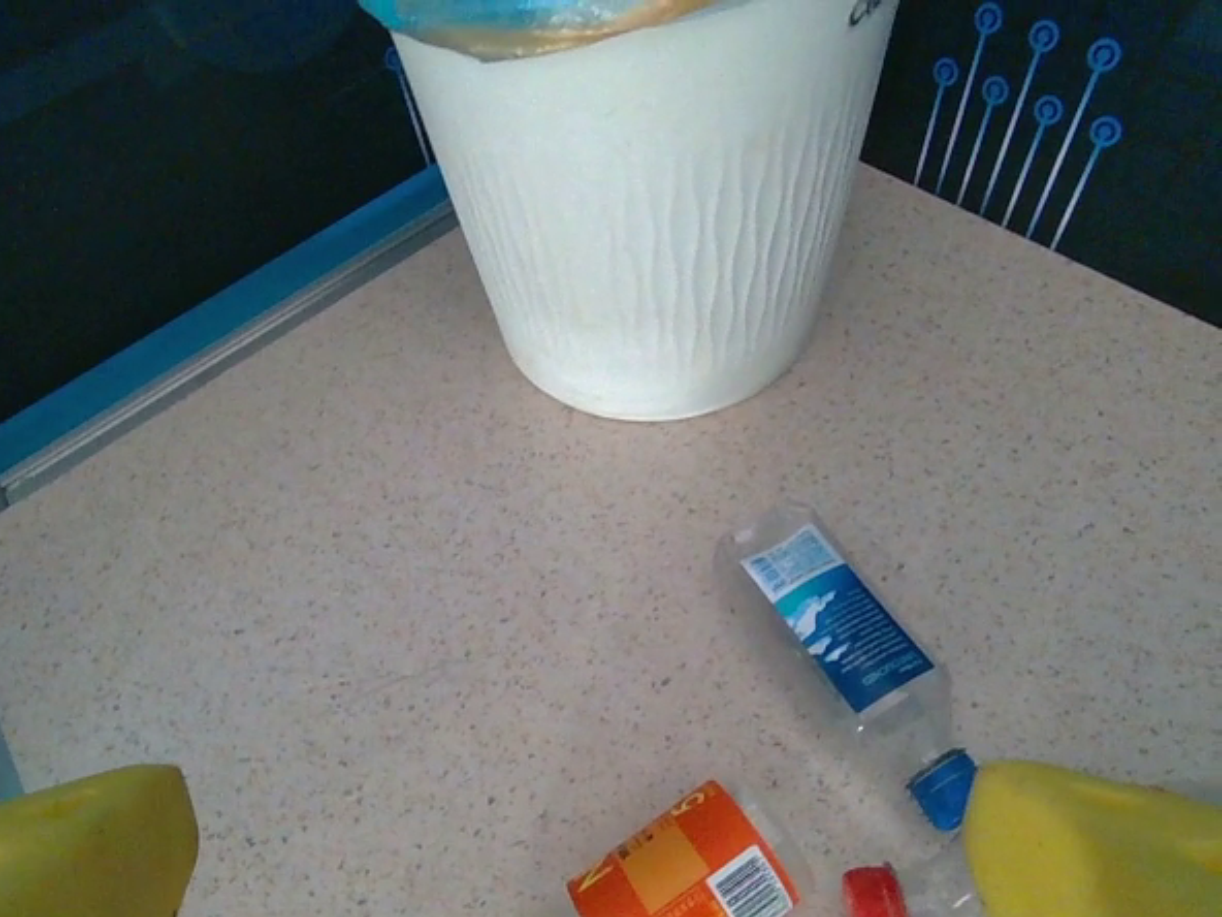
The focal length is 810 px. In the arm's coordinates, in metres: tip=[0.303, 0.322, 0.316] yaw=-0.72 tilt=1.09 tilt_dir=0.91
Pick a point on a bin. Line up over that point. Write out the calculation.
Bin: pixel (665, 207)
Spot straight below the gripper: below the image
Gap right in the image: about 0.029 m
Gap up in the image: about 0.296 m
Image right, in the arm's axes = (cos(yaw), sin(yaw)) = (cos(-0.72), sin(-0.72)) = (0.752, -0.659)
Image up, in the arm's axes = (-sin(yaw), cos(yaw)) = (0.659, 0.752)
Move = gap right * image right + gap up * image up = 0.029 * (0.752, -0.659) + 0.296 * (0.659, 0.752) = (0.217, 0.203) m
Goal = tip + move = (0.303, 0.322) + (0.217, 0.203) = (0.520, 0.525) m
Distance to move = sqrt(0.217^2 + 0.203^2) = 0.297 m
Already lined up (within 0.02 m)? 0.297 >= 0.02, so no
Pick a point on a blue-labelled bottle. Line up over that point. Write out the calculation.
Blue-labelled bottle: pixel (841, 622)
Spot straight below the gripper: below the image
Gap right in the image: about 0.093 m
Gap up in the image: about 0.143 m
Image right, in the arm's axes = (cos(yaw), sin(yaw)) = (cos(-0.72), sin(-0.72)) = (0.752, -0.659)
Image up, in the arm's axes = (-sin(yaw), cos(yaw)) = (0.659, 0.752)
Move = gap right * image right + gap up * image up = 0.093 * (0.752, -0.659) + 0.143 * (0.659, 0.752) = (0.164, 0.046) m
Goal = tip + move = (0.303, 0.322) + (0.164, 0.046) = (0.467, 0.368) m
Distance to move = sqrt(0.164^2 + 0.046^2) = 0.170 m
Already lined up (within 0.02 m)? 0.170 >= 0.02, so no
